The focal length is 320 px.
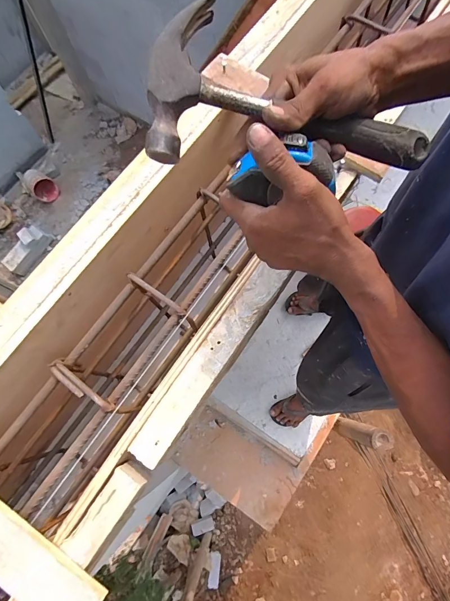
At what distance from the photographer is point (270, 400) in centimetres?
120.5

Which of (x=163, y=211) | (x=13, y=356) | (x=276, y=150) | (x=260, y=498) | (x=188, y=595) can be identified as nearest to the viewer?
(x=276, y=150)

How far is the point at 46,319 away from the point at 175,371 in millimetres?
173

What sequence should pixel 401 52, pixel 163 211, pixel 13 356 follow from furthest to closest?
pixel 163 211
pixel 13 356
pixel 401 52

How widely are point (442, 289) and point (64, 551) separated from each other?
427 mm

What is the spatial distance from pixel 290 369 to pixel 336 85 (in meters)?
1.10

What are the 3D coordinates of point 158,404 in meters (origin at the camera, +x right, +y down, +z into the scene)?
(-0.074, 0.120, 0.364)

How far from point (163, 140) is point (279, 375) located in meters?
1.10

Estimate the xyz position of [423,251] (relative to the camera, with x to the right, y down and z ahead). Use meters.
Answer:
(0.183, -0.043, 0.289)

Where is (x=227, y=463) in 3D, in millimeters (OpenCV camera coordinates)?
(12, 631, 1199)

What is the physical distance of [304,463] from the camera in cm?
113.7

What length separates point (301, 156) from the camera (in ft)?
0.82

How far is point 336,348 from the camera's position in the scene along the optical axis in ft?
1.98

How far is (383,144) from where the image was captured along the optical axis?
0.950 ft

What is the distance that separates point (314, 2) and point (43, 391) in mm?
707

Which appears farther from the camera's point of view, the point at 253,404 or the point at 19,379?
the point at 253,404

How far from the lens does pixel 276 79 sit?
0.29 m

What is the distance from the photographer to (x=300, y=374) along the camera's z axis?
78.6 cm

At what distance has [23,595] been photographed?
30.2 centimetres

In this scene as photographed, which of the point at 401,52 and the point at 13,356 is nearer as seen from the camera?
the point at 401,52

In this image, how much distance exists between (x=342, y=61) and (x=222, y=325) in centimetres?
26.8

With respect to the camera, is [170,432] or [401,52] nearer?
[401,52]

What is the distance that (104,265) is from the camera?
45.4 cm
